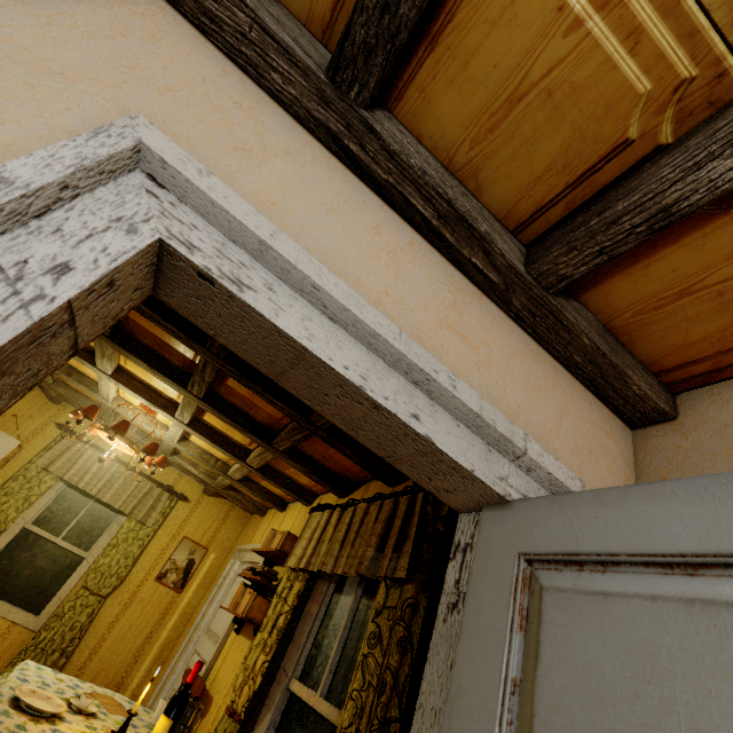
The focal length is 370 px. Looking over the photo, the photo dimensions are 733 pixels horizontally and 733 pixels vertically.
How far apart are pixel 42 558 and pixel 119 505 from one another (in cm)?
97

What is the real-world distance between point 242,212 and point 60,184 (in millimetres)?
322

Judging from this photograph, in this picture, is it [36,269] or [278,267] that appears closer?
[36,269]

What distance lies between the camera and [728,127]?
0.83 meters

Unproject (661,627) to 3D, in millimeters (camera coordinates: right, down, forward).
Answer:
(475, 420, 590)

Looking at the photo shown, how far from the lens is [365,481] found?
11.0ft

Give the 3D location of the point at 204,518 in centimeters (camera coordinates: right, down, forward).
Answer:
(-255, 239, 577)

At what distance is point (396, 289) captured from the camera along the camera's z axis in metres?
1.11

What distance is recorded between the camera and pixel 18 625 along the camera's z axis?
4344 millimetres

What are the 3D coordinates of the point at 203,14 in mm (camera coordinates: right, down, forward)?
(-469, -1012, 1053)

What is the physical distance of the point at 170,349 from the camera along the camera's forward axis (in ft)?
9.66

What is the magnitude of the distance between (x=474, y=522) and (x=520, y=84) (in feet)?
4.09

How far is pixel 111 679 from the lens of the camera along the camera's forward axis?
457cm

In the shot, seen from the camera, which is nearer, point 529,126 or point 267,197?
point 267,197

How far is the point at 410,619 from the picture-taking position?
1675mm

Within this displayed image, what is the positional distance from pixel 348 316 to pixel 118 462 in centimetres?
604

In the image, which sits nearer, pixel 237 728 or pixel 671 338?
pixel 671 338

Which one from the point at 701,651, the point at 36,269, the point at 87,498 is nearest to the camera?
the point at 701,651

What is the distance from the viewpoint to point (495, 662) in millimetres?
766

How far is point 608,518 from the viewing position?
76 centimetres

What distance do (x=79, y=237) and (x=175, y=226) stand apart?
18 centimetres

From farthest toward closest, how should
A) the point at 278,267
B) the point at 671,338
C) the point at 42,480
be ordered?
the point at 42,480
the point at 671,338
the point at 278,267

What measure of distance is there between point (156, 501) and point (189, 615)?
5.49ft
